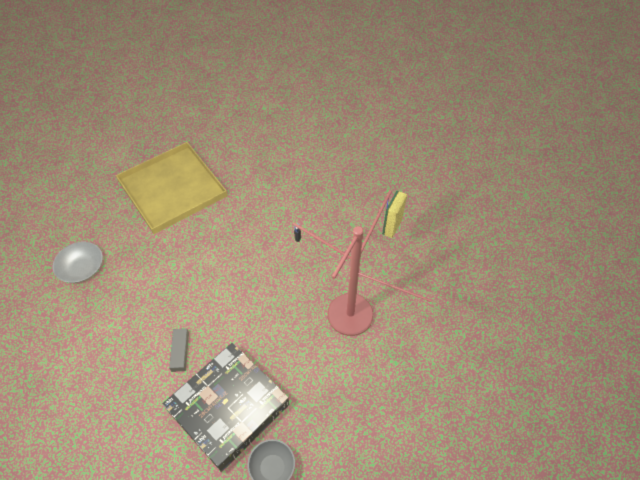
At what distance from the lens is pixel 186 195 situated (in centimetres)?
154.5

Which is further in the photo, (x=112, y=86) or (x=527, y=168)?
(x=112, y=86)

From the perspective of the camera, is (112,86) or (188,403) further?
(112,86)

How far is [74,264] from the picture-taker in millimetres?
1414

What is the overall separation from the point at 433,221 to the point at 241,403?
0.698 meters

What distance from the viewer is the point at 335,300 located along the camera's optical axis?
4.404 ft

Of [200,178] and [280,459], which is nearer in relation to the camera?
[280,459]

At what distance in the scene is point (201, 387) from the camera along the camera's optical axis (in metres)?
1.181

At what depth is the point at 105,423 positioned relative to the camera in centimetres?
118.8

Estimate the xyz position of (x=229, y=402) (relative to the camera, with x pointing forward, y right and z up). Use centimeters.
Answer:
(116.2, -19.0, -34.1)

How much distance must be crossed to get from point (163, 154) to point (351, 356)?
81.0 cm

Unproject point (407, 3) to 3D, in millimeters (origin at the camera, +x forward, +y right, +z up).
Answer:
(2080, 328, 887)

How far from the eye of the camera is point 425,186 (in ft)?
5.141

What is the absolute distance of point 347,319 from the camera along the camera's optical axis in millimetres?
1313

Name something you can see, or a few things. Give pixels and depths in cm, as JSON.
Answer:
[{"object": "block", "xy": [179, 350], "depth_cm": 125.7}, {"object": "bowl", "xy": [271, 461], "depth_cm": 113.9}]

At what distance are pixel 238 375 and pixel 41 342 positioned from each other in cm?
48.8

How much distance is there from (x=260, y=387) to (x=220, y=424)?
4.32 inches

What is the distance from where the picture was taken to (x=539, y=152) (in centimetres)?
164.2
